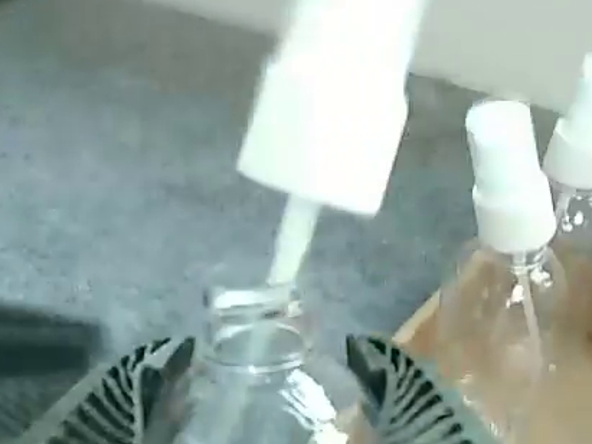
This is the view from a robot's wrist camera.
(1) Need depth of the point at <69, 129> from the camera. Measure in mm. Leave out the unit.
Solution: 464
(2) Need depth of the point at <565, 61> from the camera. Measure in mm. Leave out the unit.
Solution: 443
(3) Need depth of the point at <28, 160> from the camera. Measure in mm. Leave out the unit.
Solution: 436
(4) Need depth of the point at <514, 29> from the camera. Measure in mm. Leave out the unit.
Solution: 452
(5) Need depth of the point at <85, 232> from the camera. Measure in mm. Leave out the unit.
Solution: 378
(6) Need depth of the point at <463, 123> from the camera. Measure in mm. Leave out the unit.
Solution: 442
